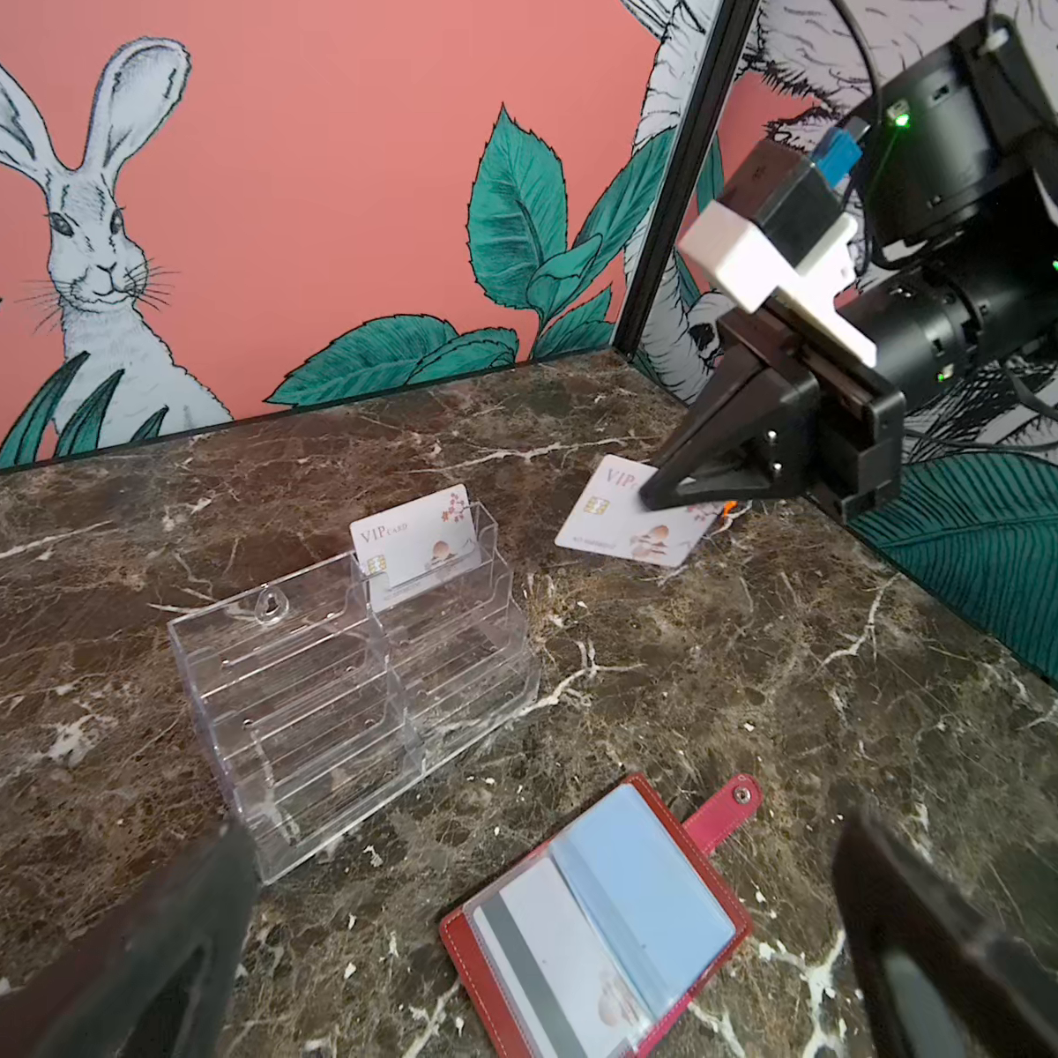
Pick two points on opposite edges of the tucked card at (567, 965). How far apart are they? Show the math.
True size ≈ 5.5 cm
Edges: (512, 1000), (604, 943)
Size in the image = √((604 - 512)² + (1000 - 943)²) = 108 px
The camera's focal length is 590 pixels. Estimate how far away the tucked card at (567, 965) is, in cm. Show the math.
Distance = focal length · true size / size in the image = 590 · 5.5 / 108 = 30.0 cm
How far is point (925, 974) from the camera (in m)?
0.075
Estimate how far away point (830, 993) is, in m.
0.342
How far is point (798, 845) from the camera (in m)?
0.402
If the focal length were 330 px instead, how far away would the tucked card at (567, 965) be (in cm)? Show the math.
Distance = focal length · true size / size in the image = 330 · 5.5 / 108 = 16.8 cm
